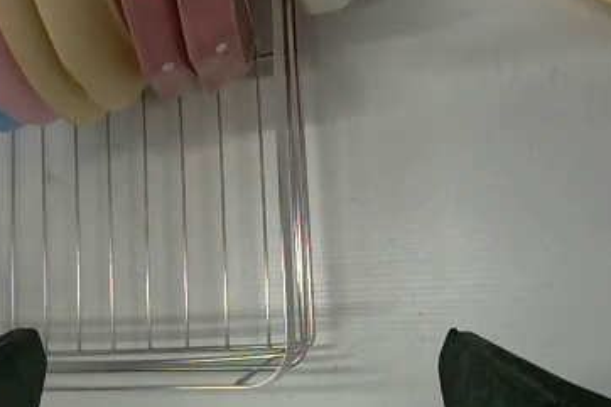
**Question:** Which vertical line of a 3x3 composition grid lies farther from the rack at (x=144, y=235): left or right?
**Answer:** Right.

**Question:** In a selfie-style mirrored version of this photo, is the rack at (x=144, y=235) on the left side?
**Answer:** No.

